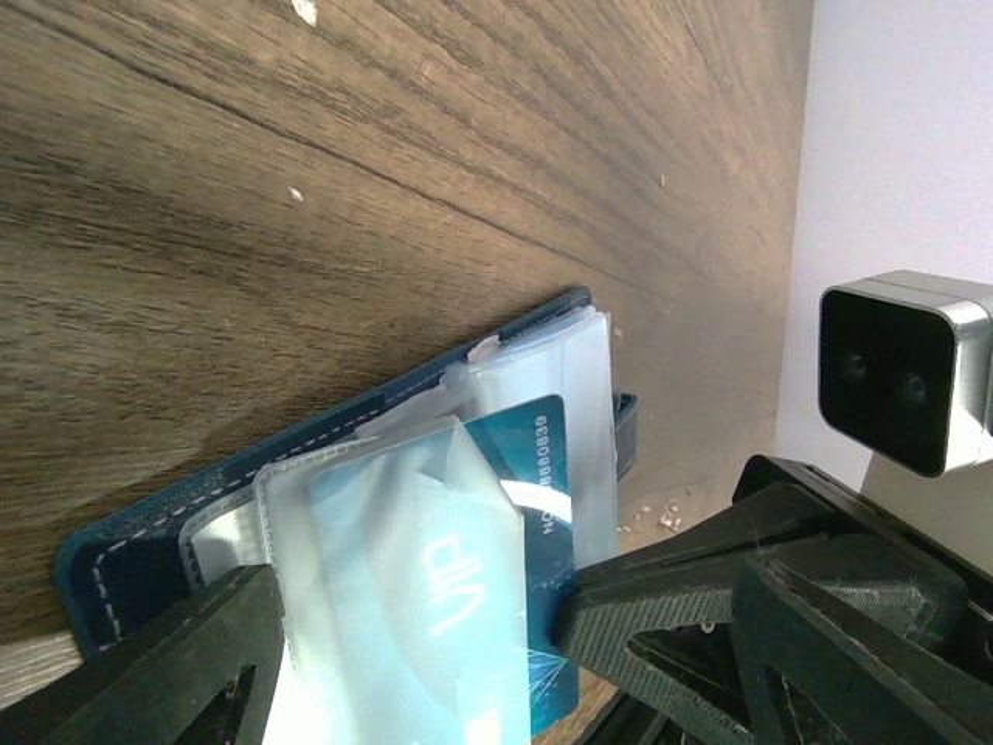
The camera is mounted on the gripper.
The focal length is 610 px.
Query: What is the depth gap between the gripper fingertips and the blue VIP card at column 522, row 438, along the approach direction only? Measure in centimetres. Roughly is fine. Tell me briefly.
Result: Around 3 centimeters forward.
Query: I need to point straight at the blue VIP card at column 522, row 438. How much left/right, how much up/down? Measure in centimetres. Roughly is fine. Answer in a sentence.
Result: Translate 0 centimeters to the right and 1 centimeter up.
